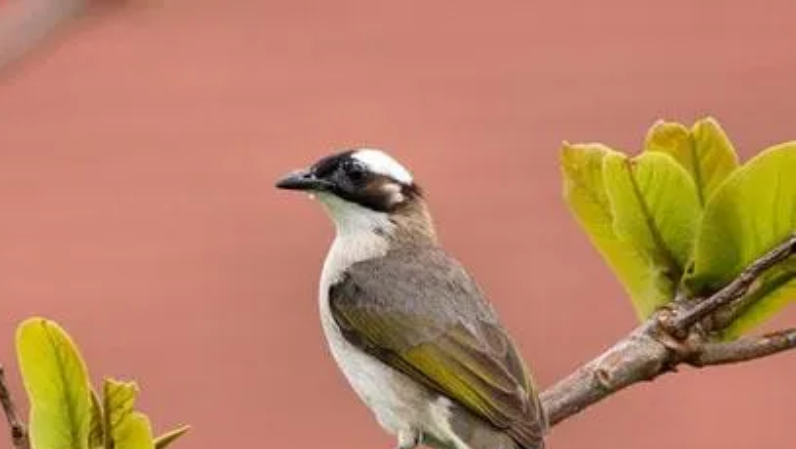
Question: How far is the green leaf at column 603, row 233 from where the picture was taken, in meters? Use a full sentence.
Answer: In camera coordinates, the green leaf at column 603, row 233 has a depth of 0.818 meters.

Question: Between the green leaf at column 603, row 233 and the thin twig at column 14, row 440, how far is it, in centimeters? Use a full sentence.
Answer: The estimated distance from the green leaf at column 603, row 233 to the thin twig at column 14, row 440 is 25.5 centimeters.

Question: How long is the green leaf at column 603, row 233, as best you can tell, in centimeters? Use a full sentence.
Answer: The object referred to as the green leaf at column 603, row 233 is roughly 6.6 centimeters long.

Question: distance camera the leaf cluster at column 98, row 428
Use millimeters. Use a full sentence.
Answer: Looking through the camera, the leaf cluster at column 98, row 428 is about 729 millimeters away.

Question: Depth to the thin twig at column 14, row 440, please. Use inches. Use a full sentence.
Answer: In camera coordinates, the thin twig at column 14, row 440 has a depth of 25.7 inches.

